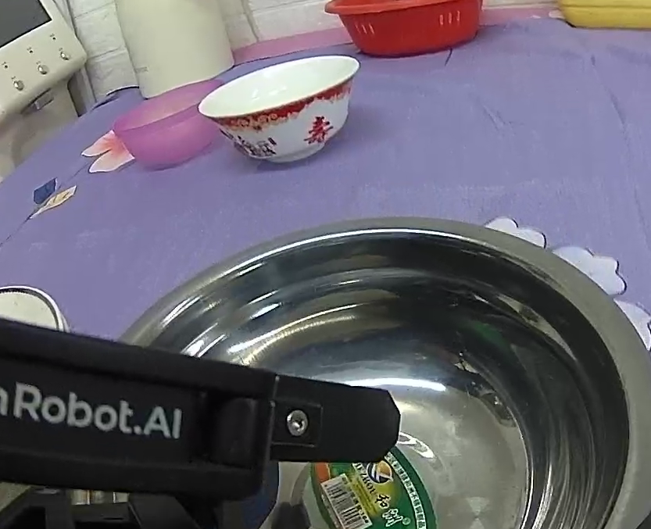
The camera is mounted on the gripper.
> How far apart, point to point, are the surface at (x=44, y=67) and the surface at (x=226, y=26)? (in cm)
27.0 cm
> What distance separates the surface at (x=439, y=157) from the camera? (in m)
0.351 m
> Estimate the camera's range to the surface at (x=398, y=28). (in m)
0.551 m
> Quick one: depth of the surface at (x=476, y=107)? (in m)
0.409 m
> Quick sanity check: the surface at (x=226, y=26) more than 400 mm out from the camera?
Yes
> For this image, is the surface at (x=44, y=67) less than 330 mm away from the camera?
No
